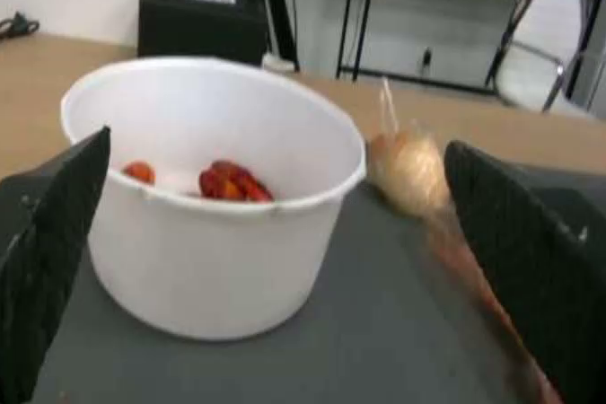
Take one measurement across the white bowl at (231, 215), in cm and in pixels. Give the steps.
True span ≈ 21.9 cm
Opposite edges: (196, 58), (257, 332)
Span in the image = √((257 - 196)² + (332 - 58)²) = 281 px
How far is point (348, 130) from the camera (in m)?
0.355
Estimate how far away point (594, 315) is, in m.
0.076
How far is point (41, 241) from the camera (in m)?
0.089
